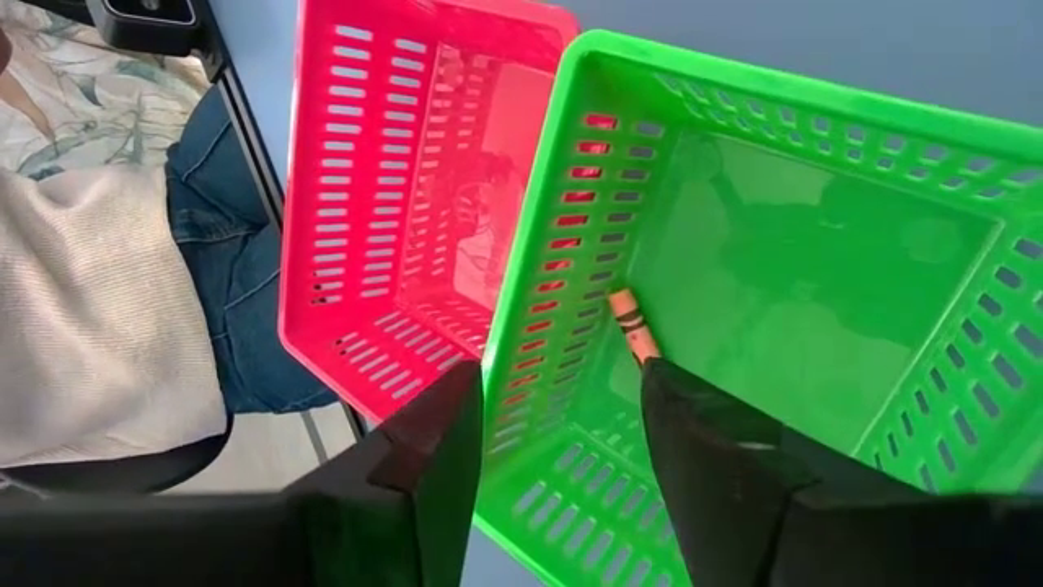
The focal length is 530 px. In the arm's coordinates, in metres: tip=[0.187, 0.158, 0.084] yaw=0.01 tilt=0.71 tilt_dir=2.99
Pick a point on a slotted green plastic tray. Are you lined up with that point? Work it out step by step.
Slotted green plastic tray: pixel (783, 261)
Spot straight below the gripper: (719, 299)
Error right in the image ≈ 0.017 m
Error up in the image ≈ 0.015 m
Image right, in the arm's axes = (cos(yaw), sin(yaw)) = (cos(0.01), sin(0.01)) = (1.000, 0.010)
Image up, in the arm's axes = (-sin(yaw), cos(yaw)) = (-0.010, 1.000)
Move = error right × image right + error up × image up = 0.017 × (1.000, 0.010) + 0.015 × (-0.010, 1.000) = (0.017, 0.015) m
New position = tip + move = (0.187, 0.158) + (0.017, 0.015) = (0.204, 0.173) m
Length of the move = √(0.017² + 0.015²) = 0.023 m
Lined up (within 0.02 m)? 0.023 ≥ 0.02, so no
